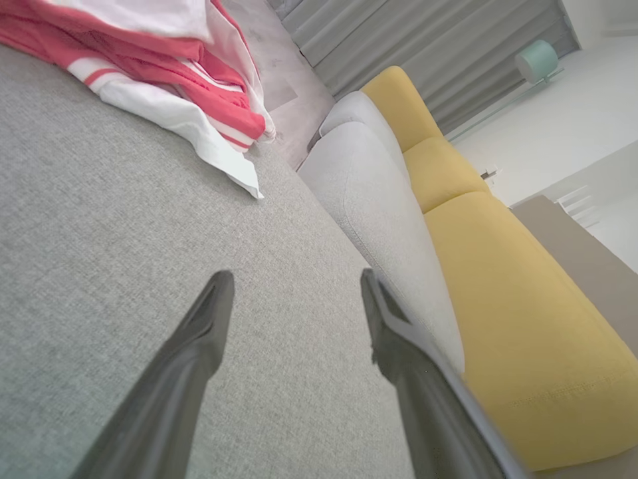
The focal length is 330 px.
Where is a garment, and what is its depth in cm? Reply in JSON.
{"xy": [157, 54], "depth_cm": 20.4}
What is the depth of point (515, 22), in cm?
287.3
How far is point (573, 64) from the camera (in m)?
2.69
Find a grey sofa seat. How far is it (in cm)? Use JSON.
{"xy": [57, 223], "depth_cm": 13.7}
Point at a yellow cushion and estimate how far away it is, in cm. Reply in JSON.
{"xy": [556, 378], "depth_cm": 71.0}
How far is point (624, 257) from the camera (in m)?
1.44
